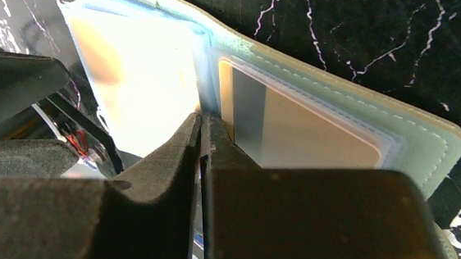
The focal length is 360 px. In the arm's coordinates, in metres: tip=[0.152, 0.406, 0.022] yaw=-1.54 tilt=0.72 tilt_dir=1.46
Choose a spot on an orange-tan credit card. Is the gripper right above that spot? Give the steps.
Orange-tan credit card: at (306, 133)
Where the gripper would land: (212, 109)
Offset right in the picture ≈ 0.045 m
Offset up in the picture ≈ 0.029 m (as if seen from straight overhead; perspective puts the point's pixel below the landing spot)
Picture right, in the arm's axes = (cos(yaw), sin(yaw)) = (cos(-1.54), sin(-1.54)) = (0.031, -1.000)
Picture up, in the arm's axes = (-sin(yaw), cos(yaw)) = (1.000, 0.031)
Move = offset right · picture right + offset up · picture up = 0.045 · (0.031, -1.000) + 0.029 · (1.000, 0.031) = (0.030, -0.044) m
New position = tip + move = (0.152, 0.406) + (0.030, -0.044) = (0.182, 0.362) m
Length of the move = √(0.030² + (-0.044)²) = 0.053 m
Lined up (within 0.02 m)? 0.053 ≥ 0.02, so no
